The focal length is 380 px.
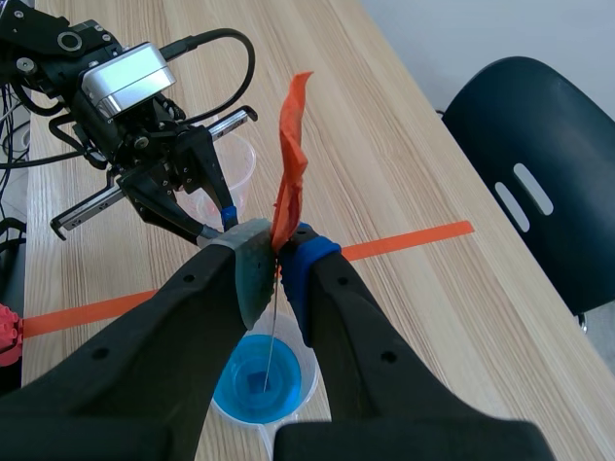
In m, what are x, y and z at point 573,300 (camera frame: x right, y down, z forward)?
(0.411, 0.108, 0.576)

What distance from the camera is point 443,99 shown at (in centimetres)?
109.0

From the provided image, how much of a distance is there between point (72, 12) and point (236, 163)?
47.1cm

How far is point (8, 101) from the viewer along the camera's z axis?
1.122m

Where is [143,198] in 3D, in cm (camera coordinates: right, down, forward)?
(-10.8, -2.1, 25.2)

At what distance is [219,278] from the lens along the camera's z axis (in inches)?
3.62

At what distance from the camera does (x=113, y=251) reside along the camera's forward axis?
43.0 centimetres

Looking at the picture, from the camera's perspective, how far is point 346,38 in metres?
0.711

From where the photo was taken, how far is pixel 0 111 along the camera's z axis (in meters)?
1.141

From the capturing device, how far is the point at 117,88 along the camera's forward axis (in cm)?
21.9

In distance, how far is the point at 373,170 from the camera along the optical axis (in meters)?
0.545

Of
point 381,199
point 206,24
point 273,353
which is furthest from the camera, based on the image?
point 206,24

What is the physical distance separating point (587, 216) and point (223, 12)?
71.4cm

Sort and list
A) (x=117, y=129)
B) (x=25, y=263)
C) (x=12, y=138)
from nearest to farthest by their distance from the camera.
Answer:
1. (x=117, y=129)
2. (x=25, y=263)
3. (x=12, y=138)

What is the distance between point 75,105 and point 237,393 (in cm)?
27.1

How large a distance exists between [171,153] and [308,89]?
1.344 feet

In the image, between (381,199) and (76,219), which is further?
(381,199)

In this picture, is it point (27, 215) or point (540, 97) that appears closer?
point (27, 215)

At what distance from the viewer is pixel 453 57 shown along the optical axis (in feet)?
3.290

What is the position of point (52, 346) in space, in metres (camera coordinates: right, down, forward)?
(-0.248, 0.113, 0.370)

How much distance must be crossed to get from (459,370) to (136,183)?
14.54 inches

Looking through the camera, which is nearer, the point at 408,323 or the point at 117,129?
the point at 117,129

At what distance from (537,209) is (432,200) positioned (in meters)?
0.258
